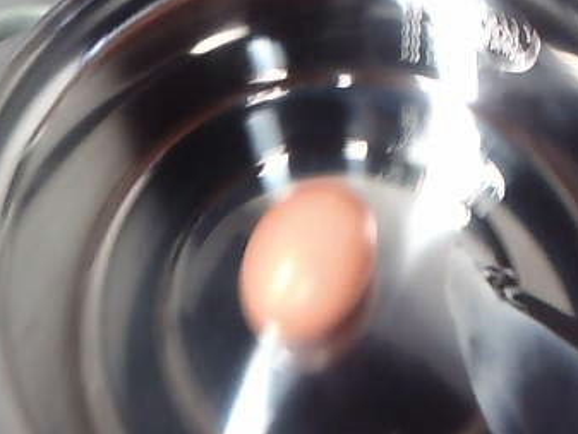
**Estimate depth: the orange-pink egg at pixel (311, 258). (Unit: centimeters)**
25.6

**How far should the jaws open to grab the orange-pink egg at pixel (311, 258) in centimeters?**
4.5

